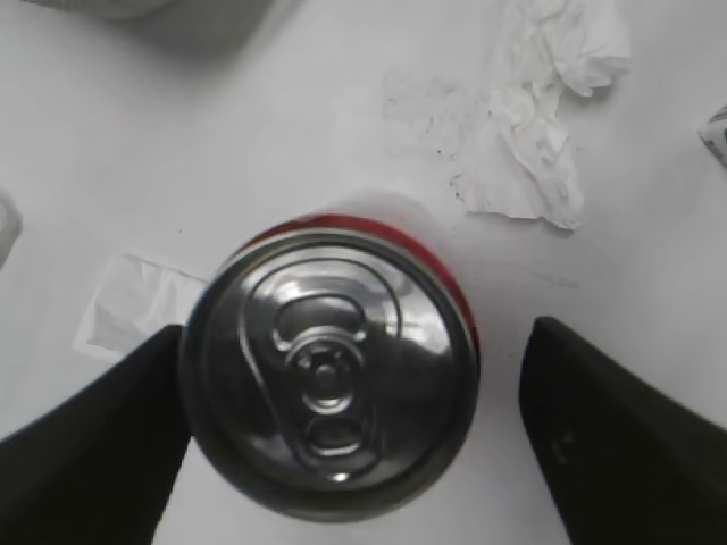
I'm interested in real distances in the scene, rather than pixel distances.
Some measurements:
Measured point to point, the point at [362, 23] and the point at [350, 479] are 187 mm apart.
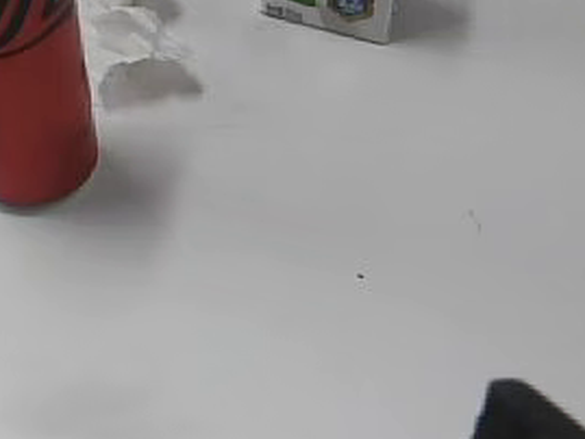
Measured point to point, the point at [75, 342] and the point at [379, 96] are 178 mm apart.
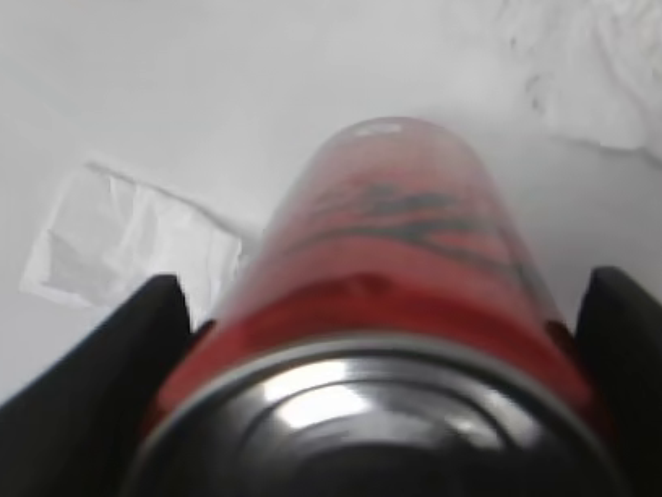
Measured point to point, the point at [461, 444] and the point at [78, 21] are 224 mm apart.
